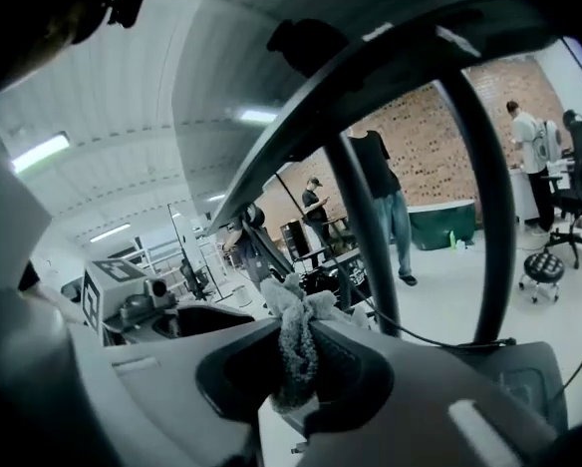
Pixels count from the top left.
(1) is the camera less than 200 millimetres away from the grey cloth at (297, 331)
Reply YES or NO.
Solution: YES.
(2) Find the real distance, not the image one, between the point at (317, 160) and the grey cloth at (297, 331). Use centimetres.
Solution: 352.8 centimetres.
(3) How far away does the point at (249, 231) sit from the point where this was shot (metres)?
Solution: 0.669 metres.
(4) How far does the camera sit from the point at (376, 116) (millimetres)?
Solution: 2072 millimetres.
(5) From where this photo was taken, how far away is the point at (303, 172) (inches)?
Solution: 135.6 inches.
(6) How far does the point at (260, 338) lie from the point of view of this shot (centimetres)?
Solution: 7.2 centimetres.
